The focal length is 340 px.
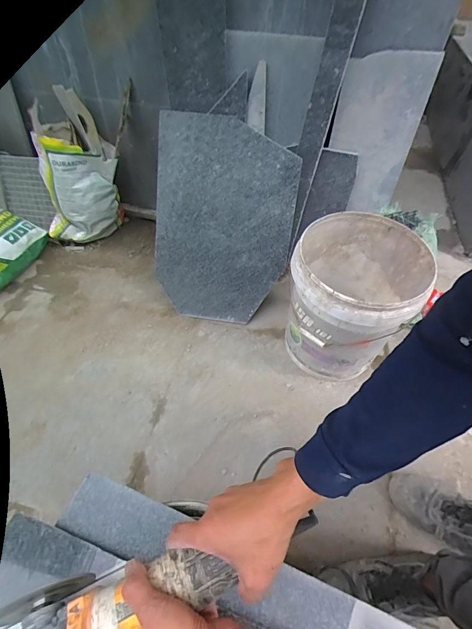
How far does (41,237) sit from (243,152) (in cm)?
83.0

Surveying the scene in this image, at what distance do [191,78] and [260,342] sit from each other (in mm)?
810

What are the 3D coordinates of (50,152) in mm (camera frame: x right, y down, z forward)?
(-593, -518, 1091)

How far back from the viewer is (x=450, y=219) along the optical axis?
1520 millimetres

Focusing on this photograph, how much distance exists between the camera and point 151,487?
79.0 cm

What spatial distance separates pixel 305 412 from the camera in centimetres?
93.0

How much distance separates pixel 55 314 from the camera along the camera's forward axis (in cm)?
115.1

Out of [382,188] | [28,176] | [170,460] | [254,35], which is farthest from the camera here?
[28,176]

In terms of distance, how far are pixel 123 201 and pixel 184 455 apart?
1088mm

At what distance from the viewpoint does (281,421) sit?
3.008 ft

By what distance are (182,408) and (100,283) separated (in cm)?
63.3

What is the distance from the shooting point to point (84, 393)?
3.172 ft

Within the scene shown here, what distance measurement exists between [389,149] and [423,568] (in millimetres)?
1043

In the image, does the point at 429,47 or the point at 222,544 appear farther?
the point at 429,47

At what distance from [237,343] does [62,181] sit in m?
0.806

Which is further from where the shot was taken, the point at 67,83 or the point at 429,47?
the point at 67,83

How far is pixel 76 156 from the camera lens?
1.121 metres

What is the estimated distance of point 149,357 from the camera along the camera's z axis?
1.046 metres

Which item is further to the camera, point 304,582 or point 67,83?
point 67,83

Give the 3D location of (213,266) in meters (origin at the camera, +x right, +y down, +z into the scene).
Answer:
(-0.071, -0.150, 1.069)

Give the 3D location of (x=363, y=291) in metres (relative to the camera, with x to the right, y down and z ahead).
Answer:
(0.389, -0.071, 1.038)

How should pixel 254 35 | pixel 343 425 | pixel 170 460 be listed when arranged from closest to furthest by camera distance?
pixel 343 425 < pixel 170 460 < pixel 254 35

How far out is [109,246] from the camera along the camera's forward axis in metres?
1.375
